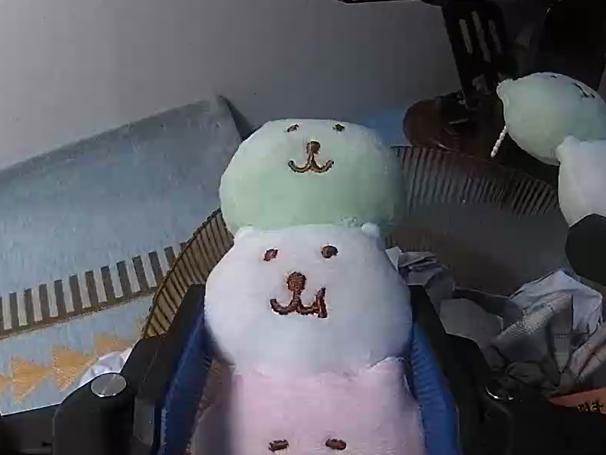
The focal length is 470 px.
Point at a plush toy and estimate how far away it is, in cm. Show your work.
Pixel: (293, 173)
Opposite edges: (222, 176), (401, 174)
Size in the image = √((401 − 222)² + (176 − 174)²) = 179 px
Real size ≈ 4.8 cm
Distance from the camera = focal length × real size / size in the image = 470 × 4.8 / 179 = 12.6 cm
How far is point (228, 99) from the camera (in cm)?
33.3
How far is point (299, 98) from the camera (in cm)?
36.2
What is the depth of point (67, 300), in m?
0.248
